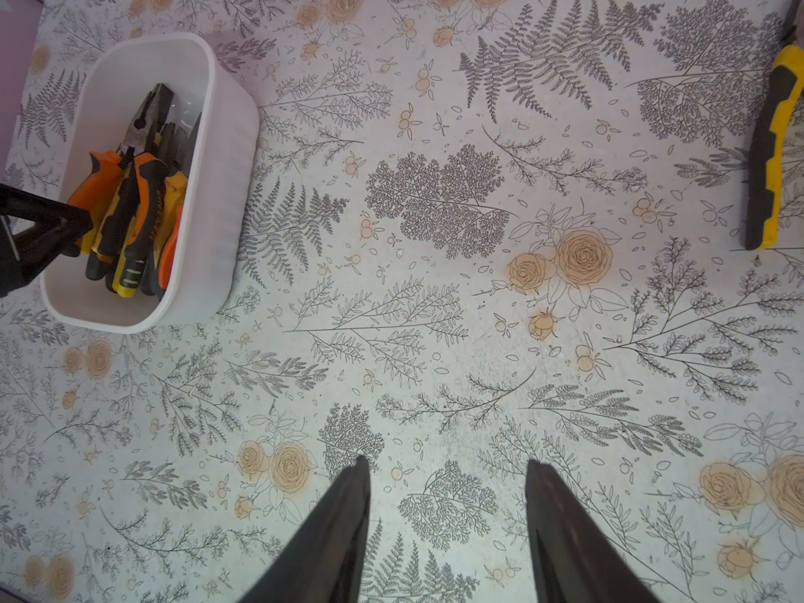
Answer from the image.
Is the gripper located left or right of the white storage box at (174, 59) in the camera view?
right
With this view, which vertical direction should the gripper go to avoid bumping into the white storage box at (174, 59)?
down
